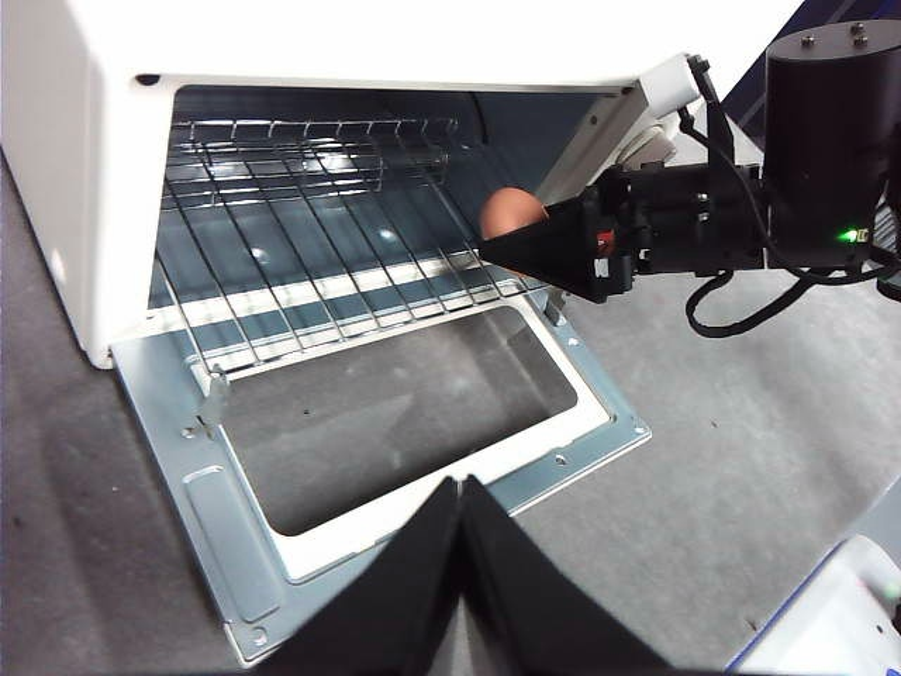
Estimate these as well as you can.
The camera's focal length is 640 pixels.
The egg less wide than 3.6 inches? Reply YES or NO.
YES.
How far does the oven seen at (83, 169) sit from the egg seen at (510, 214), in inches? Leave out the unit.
9
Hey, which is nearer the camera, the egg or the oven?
oven
